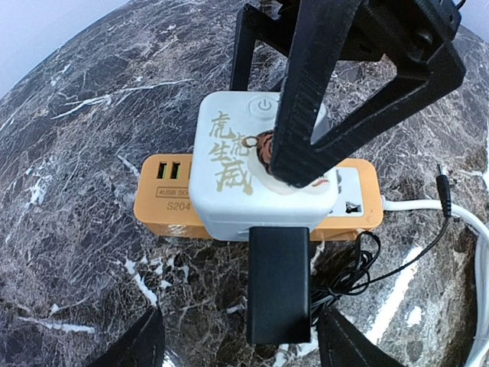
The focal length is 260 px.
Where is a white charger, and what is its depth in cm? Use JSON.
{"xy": [234, 195], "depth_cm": 9.2}
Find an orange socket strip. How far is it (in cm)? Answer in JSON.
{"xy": [163, 206], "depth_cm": 15.6}
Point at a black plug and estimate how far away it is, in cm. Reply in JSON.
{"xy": [442, 179], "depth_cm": 15.9}
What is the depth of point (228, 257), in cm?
17.1
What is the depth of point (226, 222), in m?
0.104
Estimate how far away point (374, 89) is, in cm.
23.6
